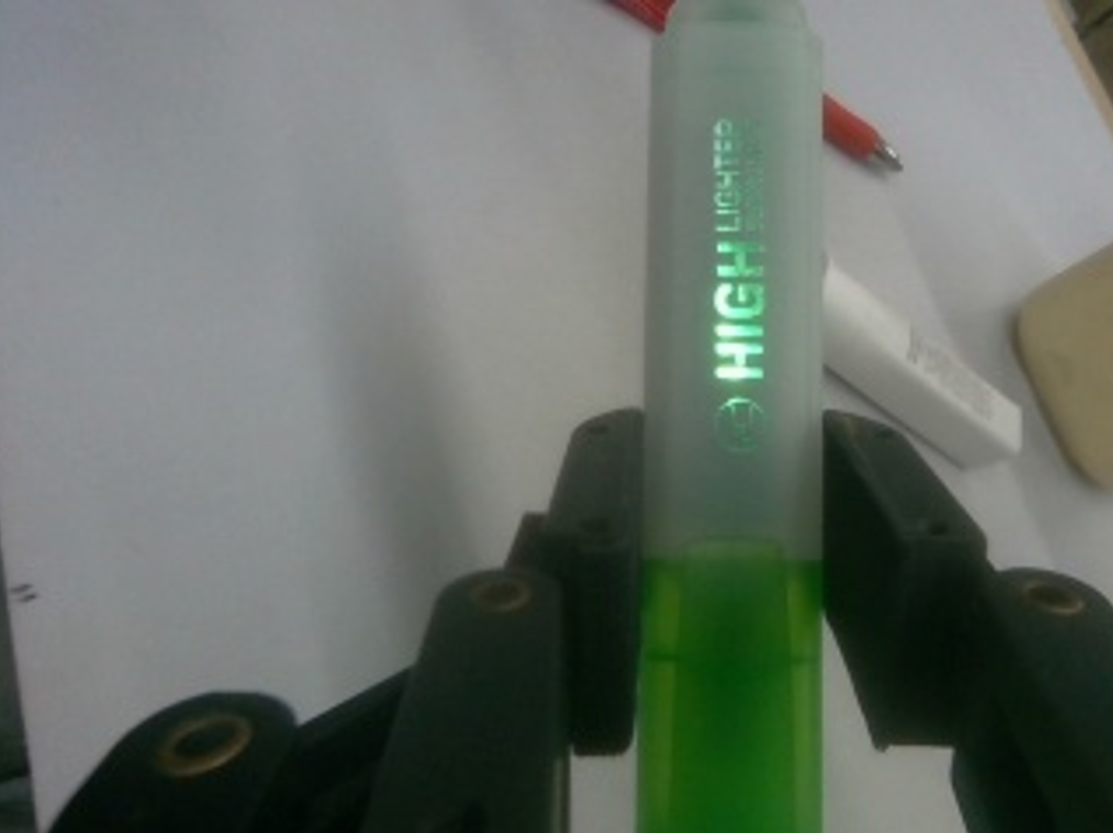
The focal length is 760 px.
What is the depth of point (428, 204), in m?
0.17
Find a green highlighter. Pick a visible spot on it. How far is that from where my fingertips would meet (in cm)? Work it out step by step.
Where the fingertips would meet: at (724, 464), depth ≈ 11.2 cm
Green highlighter: at (729, 691), depth ≈ 7.6 cm
Forward = object depth - fingertip depth = 7.6 - 11.2 = -3.6 cm
Right of the fingertips ≈ -0.2 cm
Down from the fingertips ≈ 2.0 cm
Total distance = sqrt(forward^2 + right^2 + down^2) = sqrt((-3.6)^2 + (-0.2)^2 + 2.0^2) = 4.1 cm
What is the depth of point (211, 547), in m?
0.13
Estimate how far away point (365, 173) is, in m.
0.17
